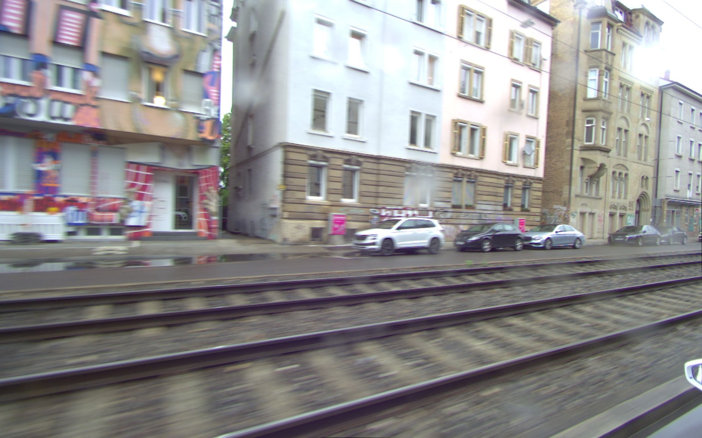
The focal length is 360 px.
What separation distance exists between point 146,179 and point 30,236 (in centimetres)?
438

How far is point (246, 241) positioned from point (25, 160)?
28.6 ft

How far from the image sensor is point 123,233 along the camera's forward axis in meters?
15.5

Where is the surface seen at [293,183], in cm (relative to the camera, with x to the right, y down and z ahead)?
(-279, -169, 1678)

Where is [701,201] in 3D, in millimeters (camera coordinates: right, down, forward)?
(40888, -2297, 42290)

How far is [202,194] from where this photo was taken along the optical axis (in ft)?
55.3

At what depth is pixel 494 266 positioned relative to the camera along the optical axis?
10.2 metres

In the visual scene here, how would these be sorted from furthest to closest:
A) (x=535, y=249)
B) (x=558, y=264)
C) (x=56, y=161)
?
1. (x=535, y=249)
2. (x=56, y=161)
3. (x=558, y=264)

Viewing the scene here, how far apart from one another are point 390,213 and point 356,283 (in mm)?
12069

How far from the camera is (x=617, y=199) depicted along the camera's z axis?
32.0 metres

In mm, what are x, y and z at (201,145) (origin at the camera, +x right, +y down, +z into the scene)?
(-7061, -3410, 16682)

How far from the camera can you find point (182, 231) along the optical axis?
1665 centimetres

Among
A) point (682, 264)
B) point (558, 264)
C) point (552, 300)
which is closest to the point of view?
point (552, 300)

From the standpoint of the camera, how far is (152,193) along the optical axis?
1650 cm

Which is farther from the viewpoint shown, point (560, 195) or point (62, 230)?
point (560, 195)

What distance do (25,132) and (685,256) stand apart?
27339 millimetres

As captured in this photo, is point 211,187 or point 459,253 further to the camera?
point 211,187

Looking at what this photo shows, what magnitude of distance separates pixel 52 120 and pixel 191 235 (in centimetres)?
643

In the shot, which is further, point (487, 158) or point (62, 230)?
point (487, 158)

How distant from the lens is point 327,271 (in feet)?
28.3

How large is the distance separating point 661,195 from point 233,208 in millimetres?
41192

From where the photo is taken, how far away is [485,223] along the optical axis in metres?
19.5

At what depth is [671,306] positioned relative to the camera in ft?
21.8
